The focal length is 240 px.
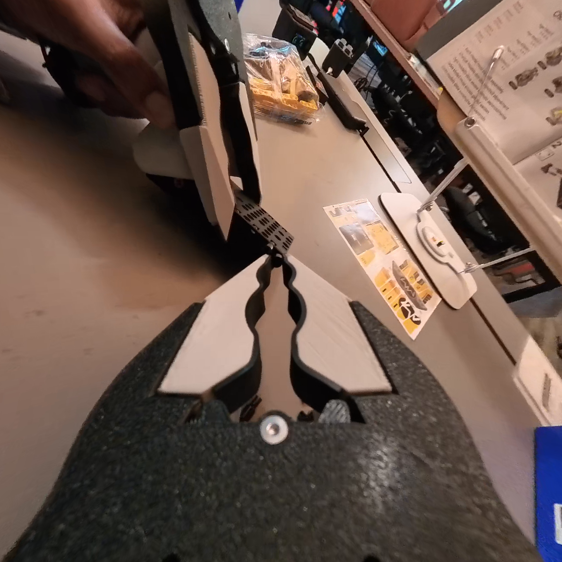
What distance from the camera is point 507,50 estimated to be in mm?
280

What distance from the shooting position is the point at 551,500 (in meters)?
0.25

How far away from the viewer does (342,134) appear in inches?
17.59

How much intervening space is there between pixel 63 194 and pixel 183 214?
0.07m

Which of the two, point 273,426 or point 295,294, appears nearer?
point 273,426

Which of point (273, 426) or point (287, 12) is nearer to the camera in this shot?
point (273, 426)

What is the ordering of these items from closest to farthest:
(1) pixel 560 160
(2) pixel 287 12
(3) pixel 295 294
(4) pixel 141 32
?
(3) pixel 295 294 → (4) pixel 141 32 → (1) pixel 560 160 → (2) pixel 287 12

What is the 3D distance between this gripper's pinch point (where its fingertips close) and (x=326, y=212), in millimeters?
173

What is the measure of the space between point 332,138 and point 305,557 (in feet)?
1.58

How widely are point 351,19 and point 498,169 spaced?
232.7 centimetres

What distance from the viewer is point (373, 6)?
65.69 inches

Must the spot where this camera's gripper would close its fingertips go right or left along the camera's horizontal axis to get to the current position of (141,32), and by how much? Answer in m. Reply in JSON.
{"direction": "left", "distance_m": 0.080}

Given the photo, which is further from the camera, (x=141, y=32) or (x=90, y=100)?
(x=90, y=100)

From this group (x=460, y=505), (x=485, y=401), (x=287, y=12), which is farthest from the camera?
(x=287, y=12)

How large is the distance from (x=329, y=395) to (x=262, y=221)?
5.54 inches

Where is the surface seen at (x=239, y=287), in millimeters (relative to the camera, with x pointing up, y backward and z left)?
(-3, -105, 19)

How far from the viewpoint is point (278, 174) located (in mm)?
279

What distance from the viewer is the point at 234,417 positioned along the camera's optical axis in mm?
58

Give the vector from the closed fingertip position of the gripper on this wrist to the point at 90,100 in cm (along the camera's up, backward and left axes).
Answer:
(11.2, -1.3, 13.4)

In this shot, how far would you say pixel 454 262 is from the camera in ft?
1.41

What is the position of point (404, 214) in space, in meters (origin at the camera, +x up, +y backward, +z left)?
(0.119, -0.423, -0.222)

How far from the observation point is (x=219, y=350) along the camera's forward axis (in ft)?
0.25

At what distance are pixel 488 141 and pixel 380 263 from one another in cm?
18.0

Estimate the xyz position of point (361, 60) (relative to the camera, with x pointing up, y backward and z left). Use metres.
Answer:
(2.248, -2.403, -0.819)

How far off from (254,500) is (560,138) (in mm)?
421

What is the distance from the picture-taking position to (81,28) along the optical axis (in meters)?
0.12

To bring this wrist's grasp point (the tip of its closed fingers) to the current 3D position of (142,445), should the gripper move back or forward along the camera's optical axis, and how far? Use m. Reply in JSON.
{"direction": "back", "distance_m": 0.101}
